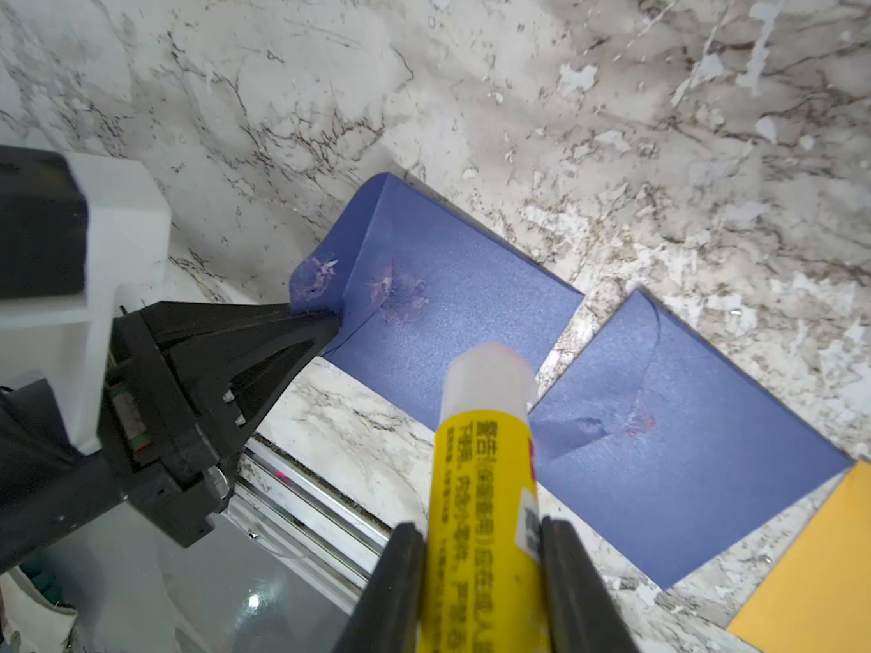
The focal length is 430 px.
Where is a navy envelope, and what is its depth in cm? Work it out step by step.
Location: (674, 454)
Edge pixels: (604, 538), (745, 374)
Apparent size = sqrt((745 - 604)^2 + (538 - 374)^2) = 216 px
Real size: about 10.8 cm
Depth = focal length * real size / apparent size = 430 * 10.8 / 216 = 21.5 cm
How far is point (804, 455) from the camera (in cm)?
18.1
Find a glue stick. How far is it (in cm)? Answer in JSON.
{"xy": [483, 634], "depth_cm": 6.1}
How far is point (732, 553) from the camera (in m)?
0.206
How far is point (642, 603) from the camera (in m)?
0.233
